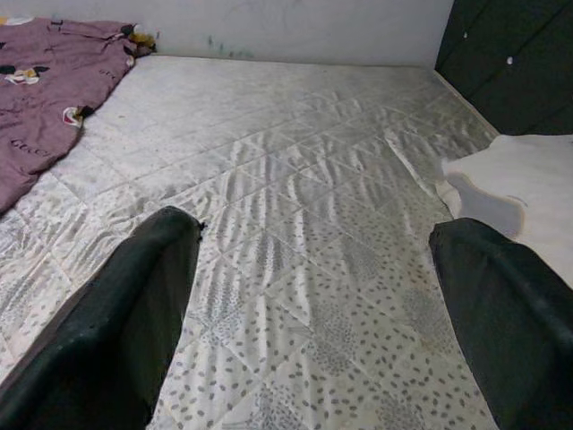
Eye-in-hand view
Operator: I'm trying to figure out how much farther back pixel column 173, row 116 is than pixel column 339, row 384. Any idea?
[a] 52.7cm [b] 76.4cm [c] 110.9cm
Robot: a
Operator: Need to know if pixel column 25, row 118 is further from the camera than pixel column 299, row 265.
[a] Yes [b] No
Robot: a
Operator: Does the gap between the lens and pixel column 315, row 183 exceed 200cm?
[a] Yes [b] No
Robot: b
